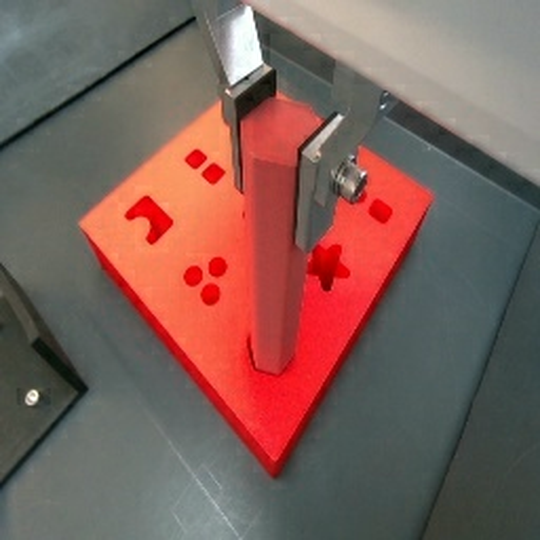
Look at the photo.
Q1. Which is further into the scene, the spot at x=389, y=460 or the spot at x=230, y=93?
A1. The spot at x=389, y=460

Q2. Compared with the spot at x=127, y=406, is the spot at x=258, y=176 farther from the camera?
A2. No

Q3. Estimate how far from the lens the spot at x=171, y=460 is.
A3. 24.9 cm

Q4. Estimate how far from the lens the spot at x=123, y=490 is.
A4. 24.0 cm

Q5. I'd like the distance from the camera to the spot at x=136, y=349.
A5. 28.9 cm

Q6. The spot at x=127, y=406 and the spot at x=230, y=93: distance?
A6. 21.9 cm

